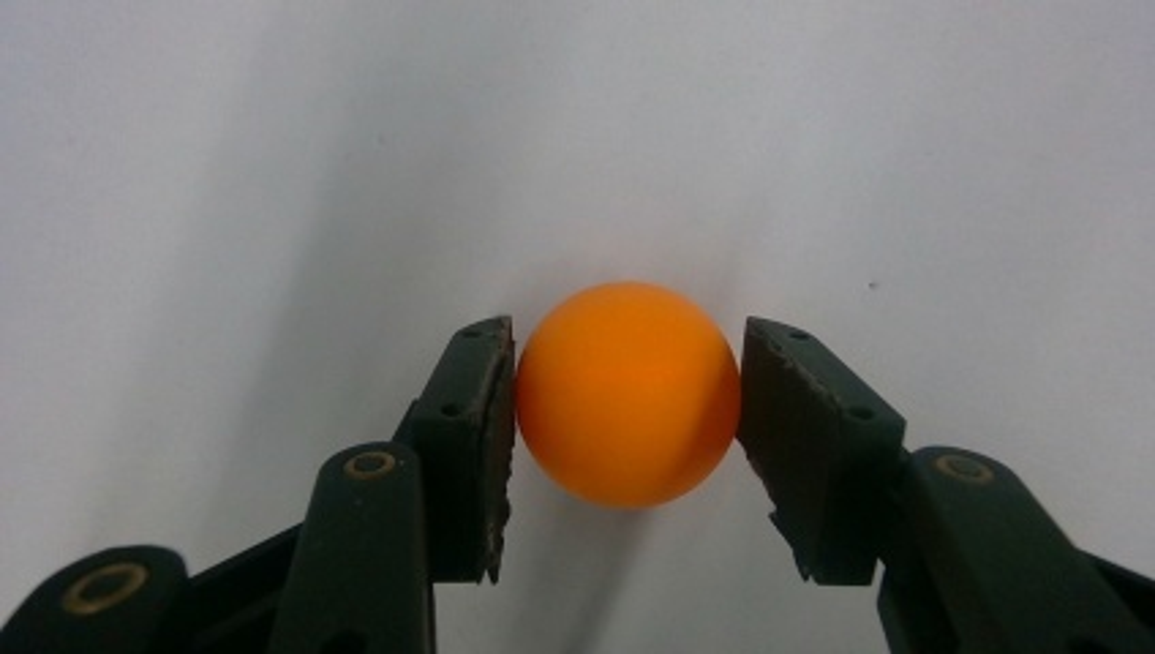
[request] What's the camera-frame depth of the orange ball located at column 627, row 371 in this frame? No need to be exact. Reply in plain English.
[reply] The distance between the lens and the orange ball located at column 627, row 371 is 3 inches.
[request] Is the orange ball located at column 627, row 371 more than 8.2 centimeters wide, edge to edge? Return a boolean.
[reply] false
